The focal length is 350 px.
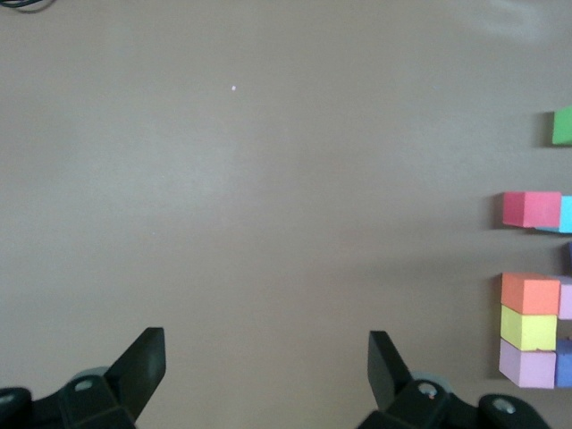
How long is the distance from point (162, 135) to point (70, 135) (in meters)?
0.176

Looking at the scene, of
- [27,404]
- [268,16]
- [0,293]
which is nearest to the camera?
[27,404]

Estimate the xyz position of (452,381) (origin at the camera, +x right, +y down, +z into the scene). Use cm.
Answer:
(31.4, 31.2, 65.8)

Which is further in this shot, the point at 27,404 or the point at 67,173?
the point at 67,173

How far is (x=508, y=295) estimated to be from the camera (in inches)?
24.74

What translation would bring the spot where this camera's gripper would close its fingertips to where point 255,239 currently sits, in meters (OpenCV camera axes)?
(-0.053, -0.022, 0.484)

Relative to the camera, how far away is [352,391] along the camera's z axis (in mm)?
662

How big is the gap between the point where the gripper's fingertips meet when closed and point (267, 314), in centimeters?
50.7

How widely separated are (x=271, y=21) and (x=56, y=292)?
25.65 inches

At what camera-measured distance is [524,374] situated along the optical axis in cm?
59.6

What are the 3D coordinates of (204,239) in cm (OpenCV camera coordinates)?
(-15.9, 3.9, 65.0)

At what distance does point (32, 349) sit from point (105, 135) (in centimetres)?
44.1

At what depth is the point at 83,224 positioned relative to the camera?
2.143ft

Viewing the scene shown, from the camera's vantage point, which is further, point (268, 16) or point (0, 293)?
point (0, 293)

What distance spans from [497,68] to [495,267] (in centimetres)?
36.5

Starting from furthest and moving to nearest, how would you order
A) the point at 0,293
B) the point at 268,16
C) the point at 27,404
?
the point at 0,293 > the point at 268,16 > the point at 27,404

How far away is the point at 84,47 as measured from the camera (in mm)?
635

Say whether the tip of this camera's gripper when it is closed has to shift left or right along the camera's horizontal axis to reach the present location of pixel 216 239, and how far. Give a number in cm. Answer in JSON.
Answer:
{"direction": "left", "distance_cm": 12.5}

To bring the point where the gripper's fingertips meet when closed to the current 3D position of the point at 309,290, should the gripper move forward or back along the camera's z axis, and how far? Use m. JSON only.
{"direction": "forward", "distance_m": 0.488}

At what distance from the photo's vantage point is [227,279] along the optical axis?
0.654 m

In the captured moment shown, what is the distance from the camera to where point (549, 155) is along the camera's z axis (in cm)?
63.0

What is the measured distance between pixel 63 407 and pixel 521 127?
754 millimetres

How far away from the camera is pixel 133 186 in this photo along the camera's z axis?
647 millimetres

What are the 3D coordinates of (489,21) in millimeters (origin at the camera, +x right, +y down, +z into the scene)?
(360, -355, 617)

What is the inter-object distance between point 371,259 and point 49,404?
0.589 metres

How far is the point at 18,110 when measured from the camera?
64.4 centimetres

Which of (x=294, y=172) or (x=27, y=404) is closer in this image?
(x=27, y=404)
